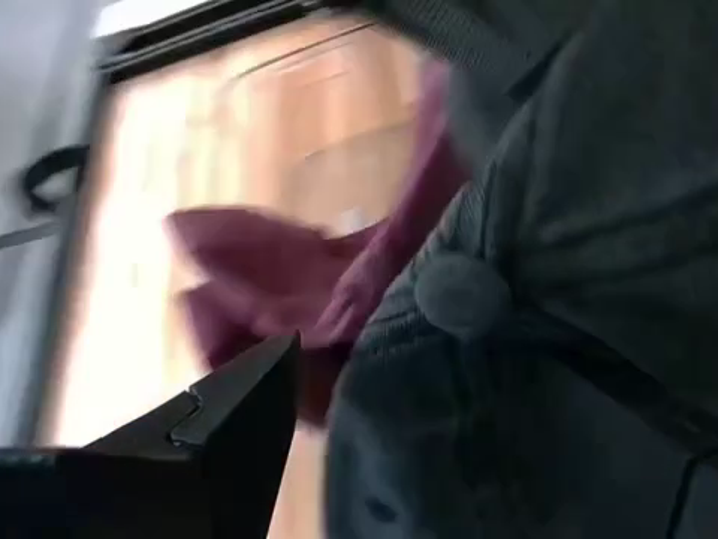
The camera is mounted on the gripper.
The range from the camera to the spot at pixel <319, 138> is 20.5 inches.
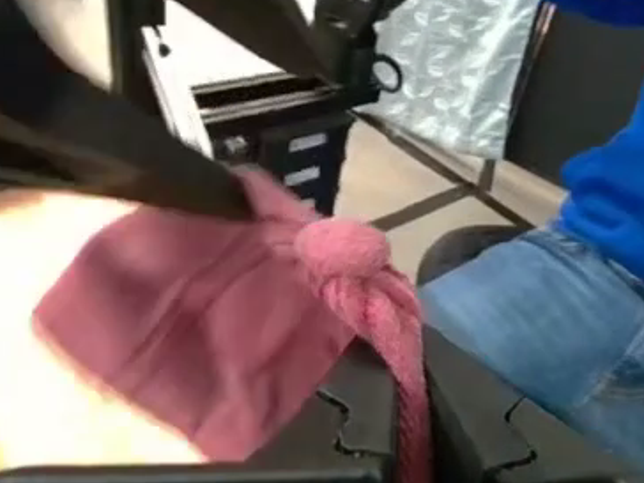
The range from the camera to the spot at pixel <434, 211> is 82.4 inches.
